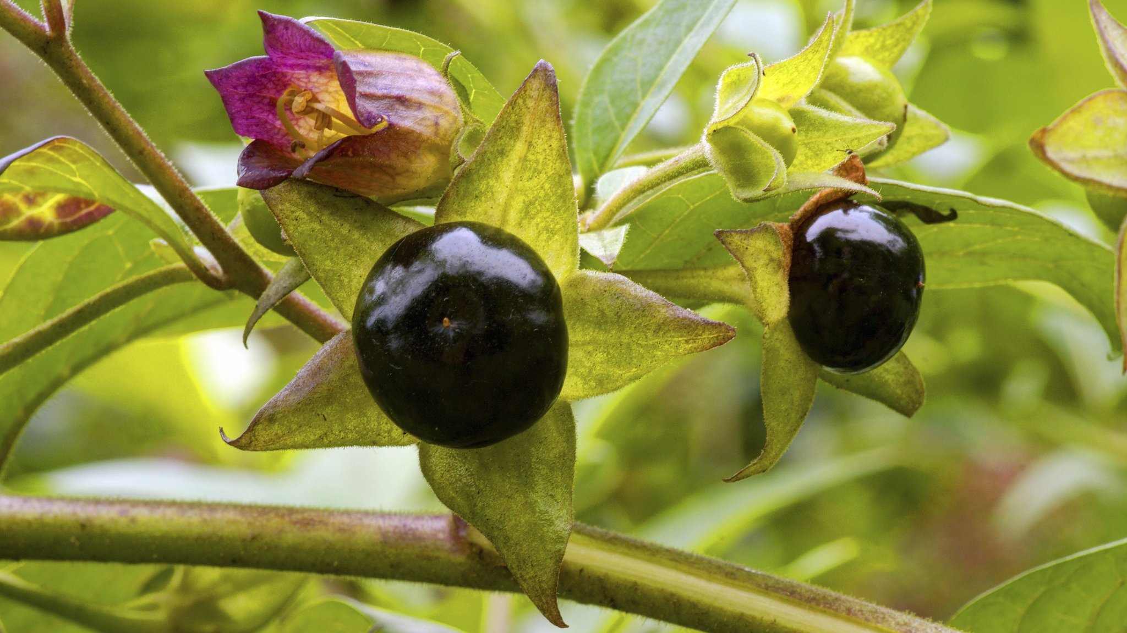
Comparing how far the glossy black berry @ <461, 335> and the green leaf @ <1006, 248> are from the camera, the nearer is the glossy black berry.
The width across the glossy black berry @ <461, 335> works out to 0.6 in.
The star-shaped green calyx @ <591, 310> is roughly 1.4 in across.
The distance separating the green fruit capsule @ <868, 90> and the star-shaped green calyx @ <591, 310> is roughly 1.3 in.
